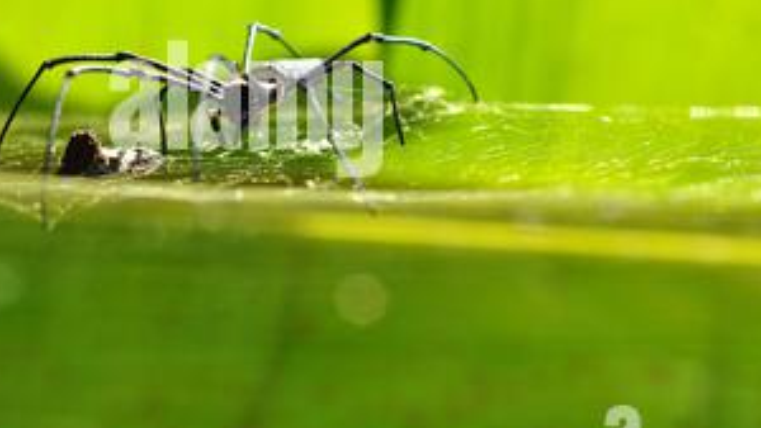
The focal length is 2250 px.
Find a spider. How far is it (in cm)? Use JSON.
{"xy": [227, 89], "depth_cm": 40.4}
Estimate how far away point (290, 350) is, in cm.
25.1
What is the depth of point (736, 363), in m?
0.249
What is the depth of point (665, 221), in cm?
25.9
